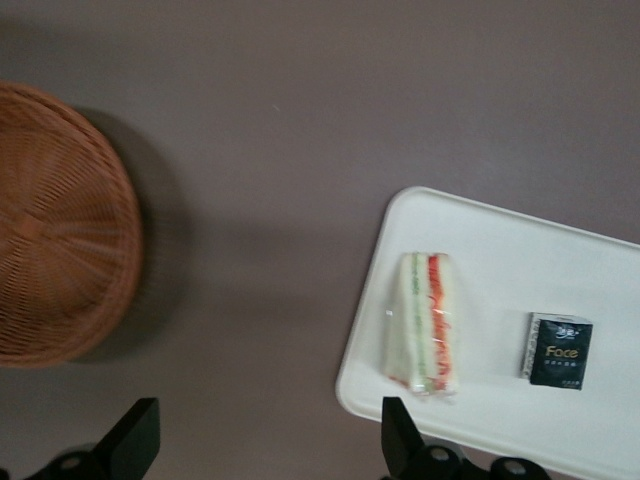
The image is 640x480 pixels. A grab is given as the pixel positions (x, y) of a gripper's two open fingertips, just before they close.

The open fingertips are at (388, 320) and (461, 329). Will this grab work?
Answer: Yes

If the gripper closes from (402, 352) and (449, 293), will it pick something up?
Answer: No

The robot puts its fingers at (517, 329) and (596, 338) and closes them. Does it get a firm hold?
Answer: Yes

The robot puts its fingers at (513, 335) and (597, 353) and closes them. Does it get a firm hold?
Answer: Yes

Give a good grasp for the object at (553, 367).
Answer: [[517, 345], [592, 354]]

